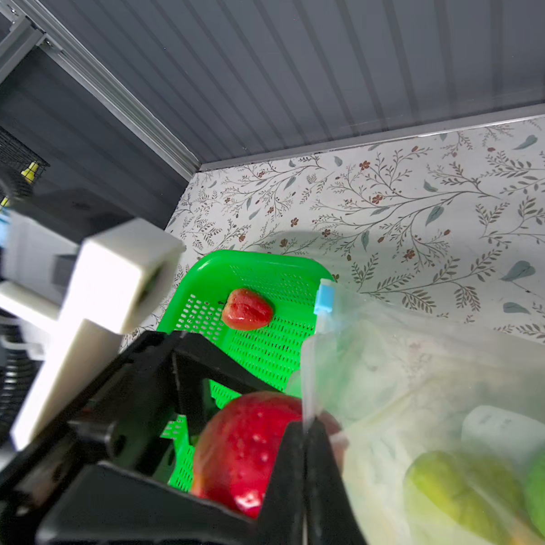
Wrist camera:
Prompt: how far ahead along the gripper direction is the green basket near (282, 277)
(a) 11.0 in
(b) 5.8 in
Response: a

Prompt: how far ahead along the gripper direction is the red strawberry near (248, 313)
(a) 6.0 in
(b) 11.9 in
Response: b

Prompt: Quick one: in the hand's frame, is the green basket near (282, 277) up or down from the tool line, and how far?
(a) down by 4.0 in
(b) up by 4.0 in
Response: a

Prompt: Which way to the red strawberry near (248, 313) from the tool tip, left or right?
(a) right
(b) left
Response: b

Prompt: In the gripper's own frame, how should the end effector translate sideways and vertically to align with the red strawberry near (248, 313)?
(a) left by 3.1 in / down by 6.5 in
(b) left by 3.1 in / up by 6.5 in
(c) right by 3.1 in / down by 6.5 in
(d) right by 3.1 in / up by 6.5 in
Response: a

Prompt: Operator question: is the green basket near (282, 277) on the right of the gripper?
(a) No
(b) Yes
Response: a

